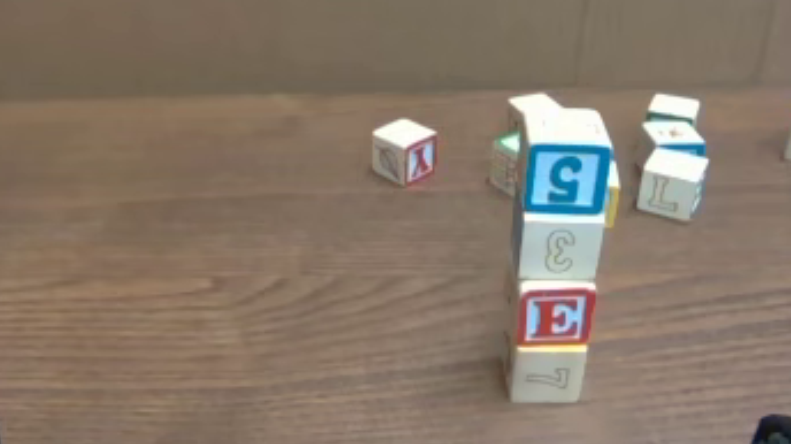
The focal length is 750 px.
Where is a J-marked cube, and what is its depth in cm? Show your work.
Position in the image: (408, 152)
Opposite edges: (404, 120), (404, 185)
Size in the image = 185 - 120 = 65 px
Actual size ≈ 4.1 cm
Depth = focal length × actual size / size in the image = 750 × 4.1 / 65 = 47.3 cm
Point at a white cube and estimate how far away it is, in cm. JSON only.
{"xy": [672, 109], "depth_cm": 49.7}
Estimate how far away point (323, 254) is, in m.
0.422
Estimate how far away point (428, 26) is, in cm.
60.3
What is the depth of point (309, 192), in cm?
48.2
